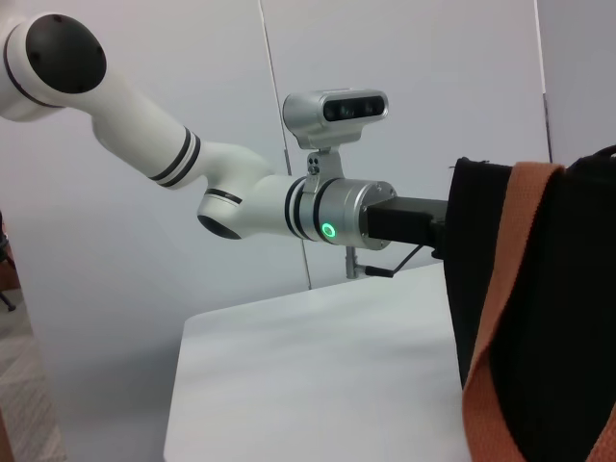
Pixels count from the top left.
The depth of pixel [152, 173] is 56 cm.
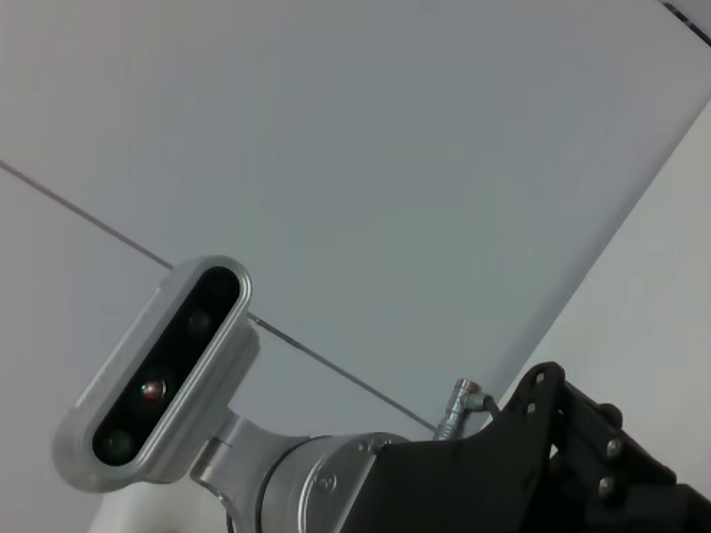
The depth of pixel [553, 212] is 74 cm.
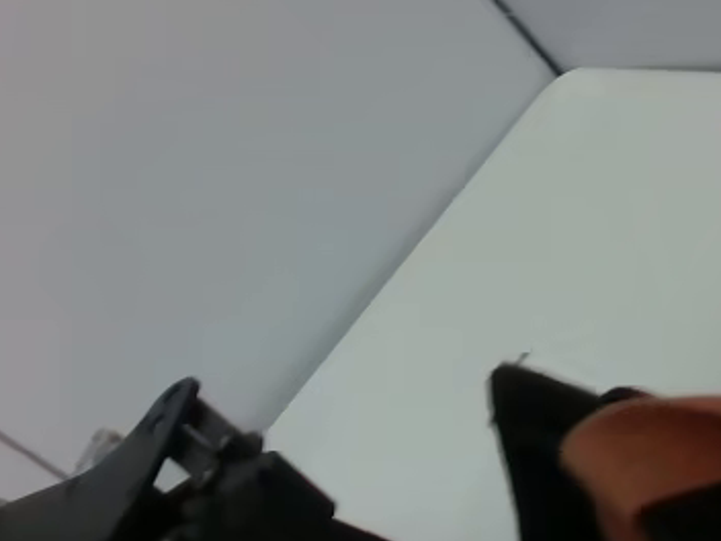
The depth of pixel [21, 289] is 74 cm.
